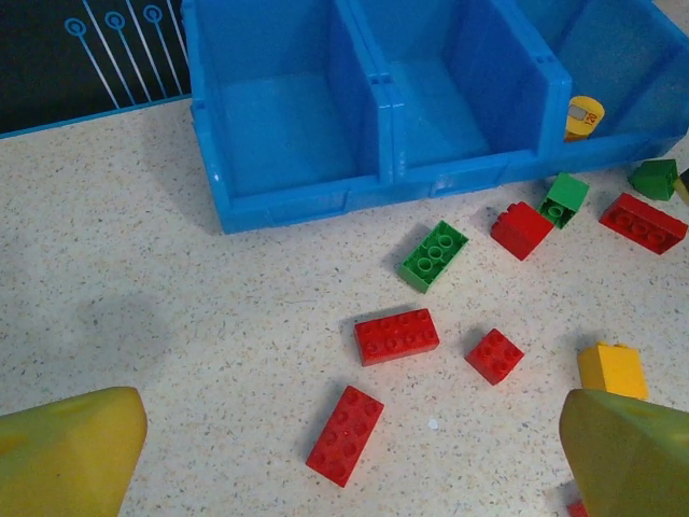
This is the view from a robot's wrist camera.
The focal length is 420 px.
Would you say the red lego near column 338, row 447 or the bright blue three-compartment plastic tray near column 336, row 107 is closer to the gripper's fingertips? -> red lego
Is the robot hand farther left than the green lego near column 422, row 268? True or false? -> true
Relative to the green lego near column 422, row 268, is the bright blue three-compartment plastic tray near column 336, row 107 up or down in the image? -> up
